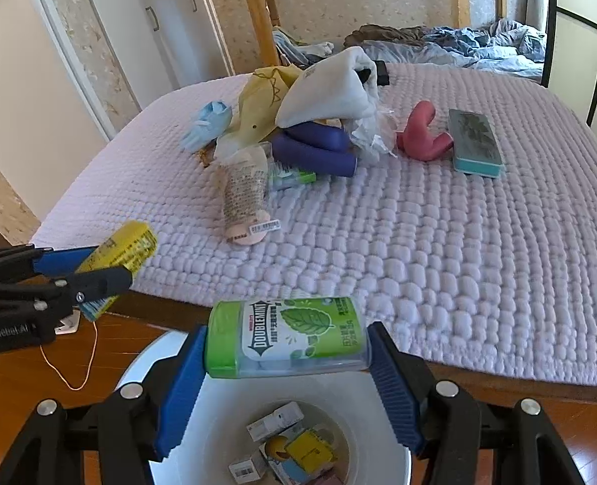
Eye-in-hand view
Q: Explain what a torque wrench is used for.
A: It is used to tighten a bolt or nut to a set torque.
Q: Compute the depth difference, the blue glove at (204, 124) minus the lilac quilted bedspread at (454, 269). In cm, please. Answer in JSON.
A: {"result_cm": 11.0}
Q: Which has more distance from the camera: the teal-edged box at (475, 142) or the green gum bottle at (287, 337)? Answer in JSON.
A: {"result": "teal-edged box"}
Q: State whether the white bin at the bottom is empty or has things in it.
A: The bin has several small boxes and packages in it.
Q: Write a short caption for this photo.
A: Robot grippers sorting items beside a bed
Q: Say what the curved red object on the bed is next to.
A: It is next to a teal-edged box.
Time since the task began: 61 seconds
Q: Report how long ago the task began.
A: 61 seconds
